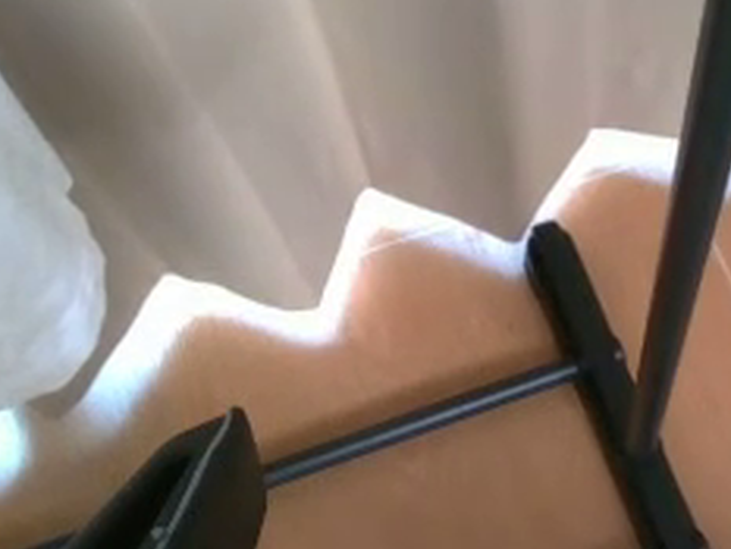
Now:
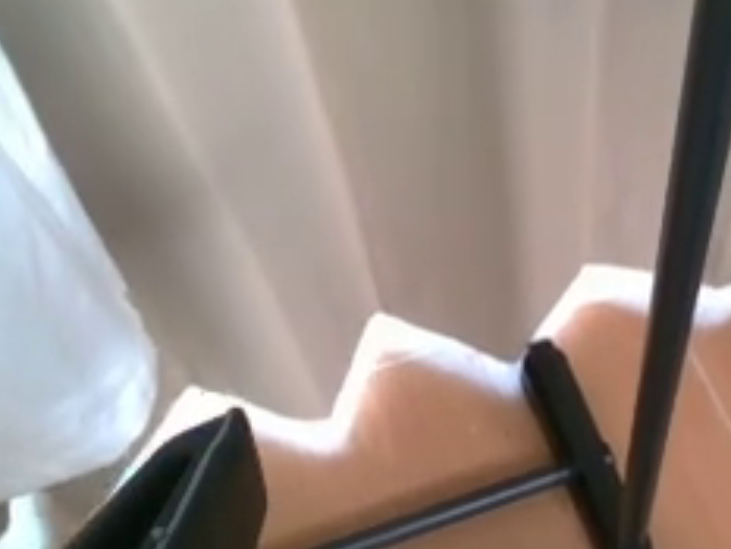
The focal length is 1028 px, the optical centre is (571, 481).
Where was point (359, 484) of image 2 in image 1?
[351, 378]
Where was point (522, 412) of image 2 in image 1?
[526, 300]
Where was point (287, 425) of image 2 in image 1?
[273, 314]
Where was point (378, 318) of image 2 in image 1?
[367, 195]
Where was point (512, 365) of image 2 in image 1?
[515, 247]
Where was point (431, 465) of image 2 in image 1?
[427, 358]
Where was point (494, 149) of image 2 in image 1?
[487, 9]
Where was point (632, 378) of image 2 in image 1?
[647, 269]
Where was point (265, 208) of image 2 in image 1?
[228, 81]
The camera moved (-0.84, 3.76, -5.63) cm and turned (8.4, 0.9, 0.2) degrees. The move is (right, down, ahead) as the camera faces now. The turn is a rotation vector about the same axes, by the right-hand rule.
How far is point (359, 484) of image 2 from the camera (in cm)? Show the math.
Match in image 1: (351, 378)
Lens distortion: small
Without the rotation = (351, 378) rotated by (-8.4, -0.9, -0.2) degrees = (335, 530)
Parallax in y = 530 − 484 = 46 px
Pixels from centre = 530 − 481 = 49 px
Depth = (focal length × move down − pixels from centre × move ahead) ÷ parallax = (1028 × 3.76 − 49 × (-5.63)) ÷ 46 = (3865.28 − (-275.87)) ÷ 46 = 4141.15 ÷ 46 = 90.0 cm
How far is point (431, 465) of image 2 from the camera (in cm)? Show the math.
Match in image 1: (427, 358)
Lens distortion: small
Without the rotation = (427, 358) rotated by (-8.4, -0.9, -0.2) degrees = (411, 510)
Parallax in y = 510 − 465 = 45 px
Pixels from centre = 510 − 481 = 29 px
Depth = (focal length × move down − pixels from centre × move ahead) ÷ parallax = (1028 × 3.76 − 29 × (-5.63)) ÷ 45 = (3865.28 − (-163.27)) ÷ 45 = 4028.55 ÷ 45 = 89.5 cm
